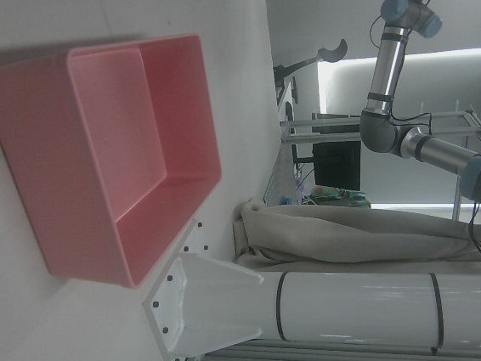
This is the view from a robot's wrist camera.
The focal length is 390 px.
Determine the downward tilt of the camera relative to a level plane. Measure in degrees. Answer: 16°.
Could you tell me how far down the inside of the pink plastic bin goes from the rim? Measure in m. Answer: 0.098 m.
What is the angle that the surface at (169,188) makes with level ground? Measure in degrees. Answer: 87°.
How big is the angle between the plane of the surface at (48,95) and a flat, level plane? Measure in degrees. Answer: 86°.
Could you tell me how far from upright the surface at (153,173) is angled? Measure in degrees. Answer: 89°.
